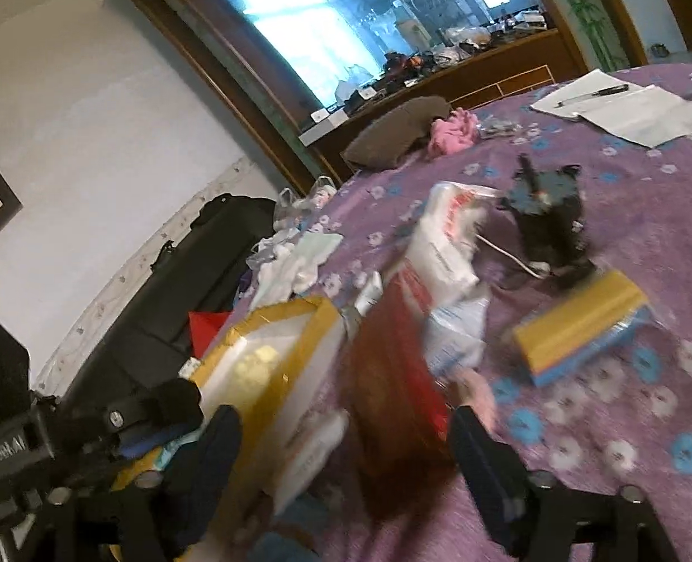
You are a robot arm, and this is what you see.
Depth order question: does the spot at pixel (468, 342) come after the spot at pixel (214, 261) going away from the camera?
Answer: no
Which sits closer to the camera, the spot at pixel (100, 279) or the spot at pixel (439, 442), in this frame? Reply in plain English.
Answer: The nearer one is the spot at pixel (439, 442).
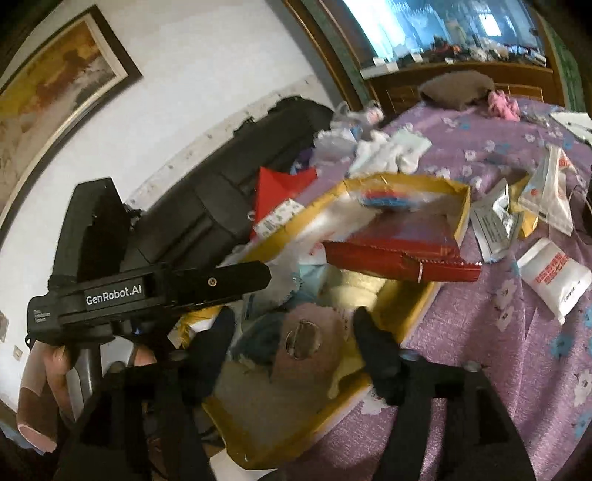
Depth order question: does the spot at pixel (138, 123) come after the spot at pixel (450, 111) going away from the camera?
Answer: yes
Which sits closer to the camera, the spot at pixel (330, 93) or the spot at pixel (247, 316), in this frame? Reply in plain English.
Answer: The nearer one is the spot at pixel (247, 316).
